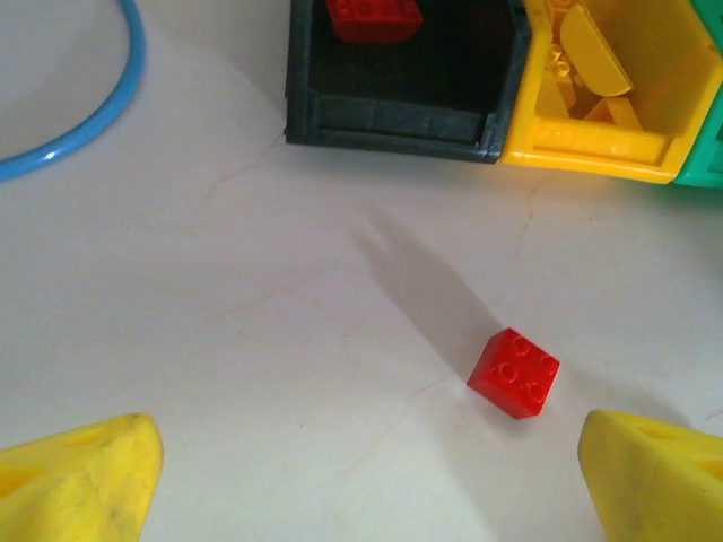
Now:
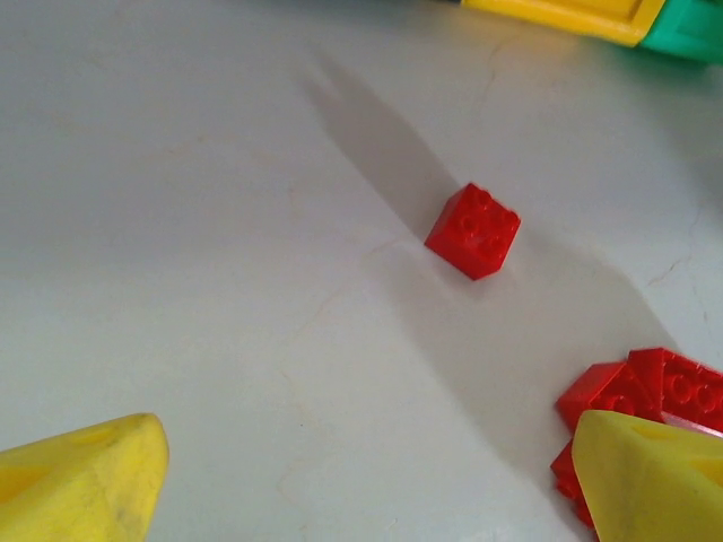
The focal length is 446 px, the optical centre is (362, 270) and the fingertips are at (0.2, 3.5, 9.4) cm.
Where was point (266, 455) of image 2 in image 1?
out of view
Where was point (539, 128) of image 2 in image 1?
[577, 263]
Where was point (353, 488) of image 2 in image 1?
out of view
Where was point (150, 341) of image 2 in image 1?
[220, 480]
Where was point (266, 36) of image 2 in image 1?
[326, 200]
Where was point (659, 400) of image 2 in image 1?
out of view
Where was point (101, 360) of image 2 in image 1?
[178, 498]
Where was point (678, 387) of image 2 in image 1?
out of view
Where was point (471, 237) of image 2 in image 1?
[510, 383]
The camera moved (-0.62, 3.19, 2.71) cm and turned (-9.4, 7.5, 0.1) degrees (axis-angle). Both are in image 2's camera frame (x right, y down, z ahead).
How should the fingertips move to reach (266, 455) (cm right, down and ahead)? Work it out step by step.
Match in image 1: out of view, so can't triangulate
Estimated depth ≈ 16.4 cm
Right of the camera = (x - centre x) · depth / focal length = (266 - 362) · 16.4 / 446 = -3.5 cm
Down from the camera = (y - centre y) · depth / focal length = (455 - 270) · 16.4 / 446 = 6.8 cm
Offset = (right, down, depth) - fingertips = (-3.5, 6.8, 16.4) - (0.2, 3.5, 9.4) = (-3.7, 3.3, 7.0) cm
Would the fingertips close on that exact spot? no
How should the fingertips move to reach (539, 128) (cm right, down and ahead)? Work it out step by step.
Match in image 1: (577, 263)
Lens distortion: small
With the camera's turn undone = (577, 263) rotated by (9.4, -7.5, -0.1) degrees = (512, 191)
Parallax in y = 191 - 128 = 63 px
Pixels from centre = 191 - 270 = -79 px
Depth = (focal length · move down - pixels from centre · move ahead) / parallax = (446 · 3.19 - (-79) · 2.71) / 63 = (1422.74 - (-214.09)) / 63 = 1636.83 / 63 = 26.0 cm
Right of the camera = (x - centre x) · depth / focal length = (539 - 362) · 26.0 / 446 = 10.3 cm
Down from the camera = (y - centre y) · depth / focal length = (128 - 270) · 26.0 / 446 = -8.3 cm
Offset = (right, down, depth) - fingertips = (10.3, -8.3, 26.0) - (0.2, 3.5, 9.4) = (10.1, -11.8, 16.6) cm
Would the fingertips close on that exact spot? no
